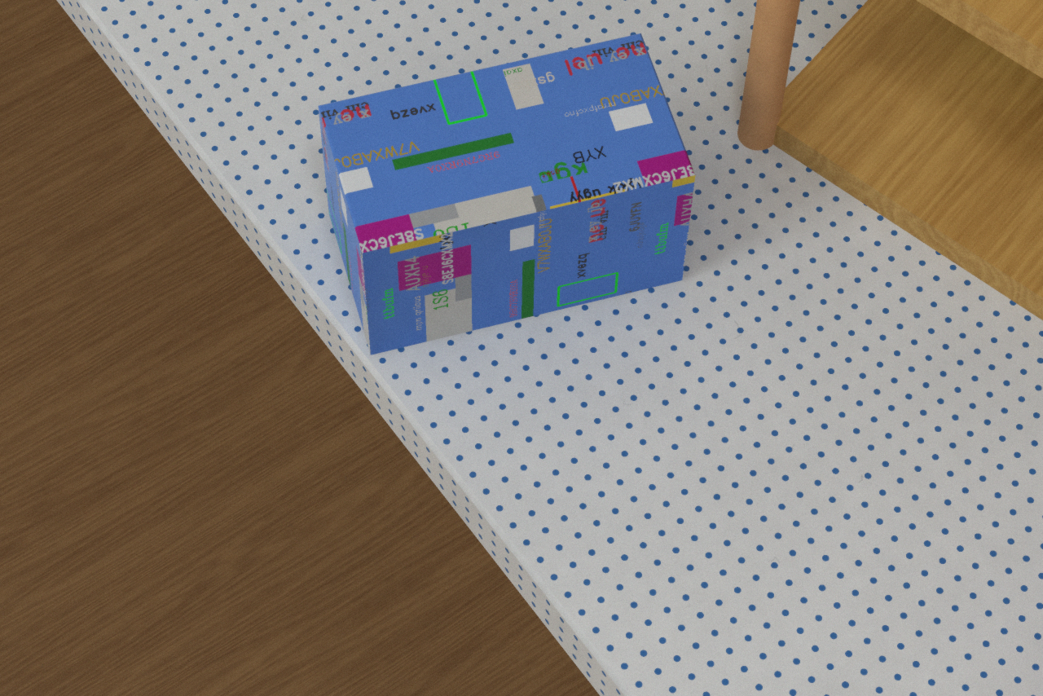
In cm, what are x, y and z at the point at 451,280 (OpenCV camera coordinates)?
(-2.6, -2.5, 93.7)

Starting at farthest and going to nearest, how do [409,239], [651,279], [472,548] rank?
[472,548], [651,279], [409,239]

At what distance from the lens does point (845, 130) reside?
100.6 cm

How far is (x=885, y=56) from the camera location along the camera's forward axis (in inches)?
40.32

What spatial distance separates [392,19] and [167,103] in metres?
0.100

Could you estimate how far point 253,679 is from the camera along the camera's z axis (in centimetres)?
189.8

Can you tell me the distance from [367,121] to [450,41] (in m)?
0.122

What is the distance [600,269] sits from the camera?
0.961m

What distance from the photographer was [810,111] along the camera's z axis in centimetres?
101.0

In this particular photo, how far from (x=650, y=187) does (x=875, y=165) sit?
0.121 meters

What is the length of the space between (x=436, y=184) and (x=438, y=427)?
96 mm

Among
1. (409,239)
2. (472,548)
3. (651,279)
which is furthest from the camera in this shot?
(472,548)

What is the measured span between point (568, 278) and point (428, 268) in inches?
2.44

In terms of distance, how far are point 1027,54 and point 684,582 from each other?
0.224m

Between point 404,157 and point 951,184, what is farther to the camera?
point 951,184

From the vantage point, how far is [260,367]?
6.665 ft

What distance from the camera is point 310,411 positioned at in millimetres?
2012

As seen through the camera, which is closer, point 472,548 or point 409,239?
point 409,239

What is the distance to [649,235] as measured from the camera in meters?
0.950

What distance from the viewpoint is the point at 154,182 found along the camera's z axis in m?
2.119

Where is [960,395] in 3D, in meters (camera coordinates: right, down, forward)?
(0.166, 0.018, 0.962)

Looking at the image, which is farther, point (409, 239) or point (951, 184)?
point (951, 184)

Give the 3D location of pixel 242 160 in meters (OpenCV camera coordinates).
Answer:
(-0.111, -0.075, 1.012)
